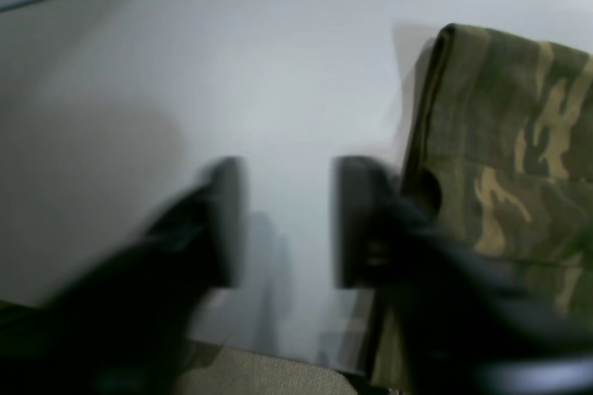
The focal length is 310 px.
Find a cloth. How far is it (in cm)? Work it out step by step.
Position in the image: (532, 146)
Opposite edges: (523, 281), (575, 49)
Apparent size = sqrt((575 - 523)^2 + (281 - 49)^2) = 238 px
Actual size: about 14.3 cm
Depth = focal length * actual size / apparent size = 310 * 14.3 / 238 = 18.6 cm
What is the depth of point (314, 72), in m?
0.202
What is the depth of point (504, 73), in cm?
18.1
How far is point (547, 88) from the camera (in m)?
0.183
